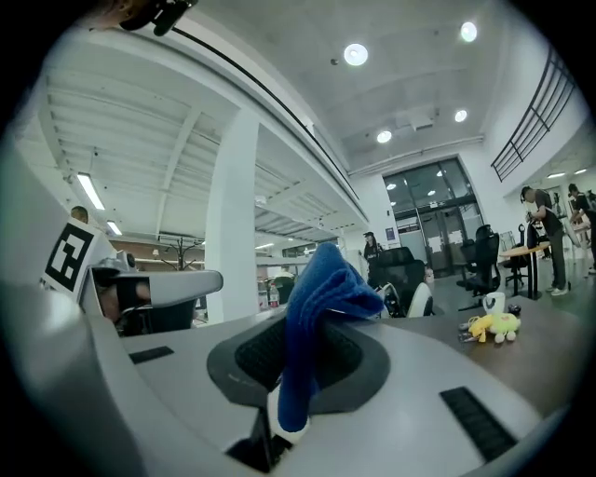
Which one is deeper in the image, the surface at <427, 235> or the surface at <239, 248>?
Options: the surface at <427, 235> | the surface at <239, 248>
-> the surface at <427, 235>
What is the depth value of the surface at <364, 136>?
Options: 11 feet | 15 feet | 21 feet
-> 15 feet
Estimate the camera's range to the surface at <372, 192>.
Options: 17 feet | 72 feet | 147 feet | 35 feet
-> 17 feet
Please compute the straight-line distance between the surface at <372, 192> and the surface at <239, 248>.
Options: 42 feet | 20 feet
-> 20 feet
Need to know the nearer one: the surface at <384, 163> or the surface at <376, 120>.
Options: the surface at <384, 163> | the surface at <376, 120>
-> the surface at <376, 120>
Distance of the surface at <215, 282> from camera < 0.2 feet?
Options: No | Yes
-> No
